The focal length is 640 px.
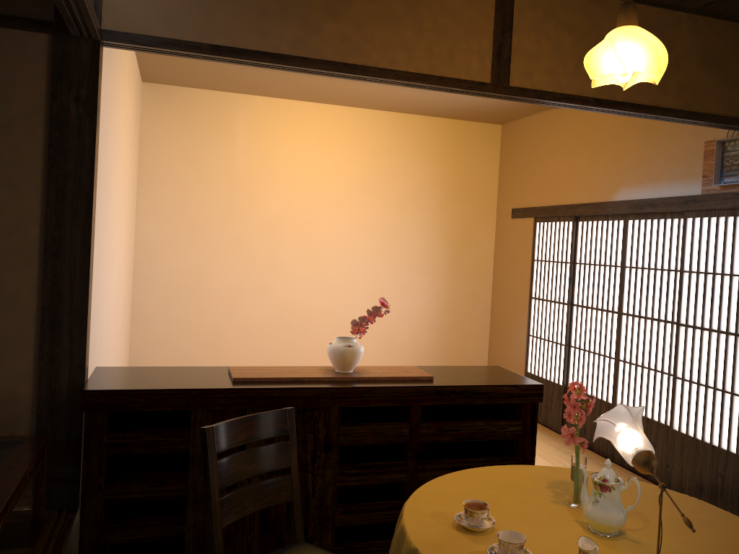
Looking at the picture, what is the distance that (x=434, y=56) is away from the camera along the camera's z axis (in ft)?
10.4

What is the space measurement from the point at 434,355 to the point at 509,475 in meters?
4.36

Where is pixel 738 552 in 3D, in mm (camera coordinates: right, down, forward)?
(1212, 967, 2101)

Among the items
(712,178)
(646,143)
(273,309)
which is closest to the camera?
(712,178)

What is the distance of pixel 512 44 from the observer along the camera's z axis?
328 centimetres

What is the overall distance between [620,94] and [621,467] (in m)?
3.03

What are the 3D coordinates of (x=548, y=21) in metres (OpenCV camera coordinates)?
(0.93, -1.24, 3.33)

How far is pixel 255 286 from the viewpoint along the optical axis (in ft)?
21.2

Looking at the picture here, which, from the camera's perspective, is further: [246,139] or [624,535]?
[246,139]

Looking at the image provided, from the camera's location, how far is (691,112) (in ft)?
11.8

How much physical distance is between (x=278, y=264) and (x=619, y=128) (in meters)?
3.43

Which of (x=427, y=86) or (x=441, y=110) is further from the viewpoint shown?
(x=441, y=110)

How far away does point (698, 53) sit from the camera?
3.62m

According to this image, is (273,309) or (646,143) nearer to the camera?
(646,143)

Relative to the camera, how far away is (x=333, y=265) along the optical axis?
22.0 feet

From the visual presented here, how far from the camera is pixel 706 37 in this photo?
3.63 m

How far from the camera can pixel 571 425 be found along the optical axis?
18.9 ft

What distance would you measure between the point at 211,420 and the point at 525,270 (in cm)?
443

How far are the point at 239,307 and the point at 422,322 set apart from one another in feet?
6.52

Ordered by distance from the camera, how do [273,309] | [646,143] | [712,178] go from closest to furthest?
[712,178]
[646,143]
[273,309]

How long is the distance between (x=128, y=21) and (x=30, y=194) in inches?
33.3

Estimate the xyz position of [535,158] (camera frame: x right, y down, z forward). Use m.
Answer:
(1.68, -1.01, 6.47)

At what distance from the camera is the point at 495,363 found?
7075 mm
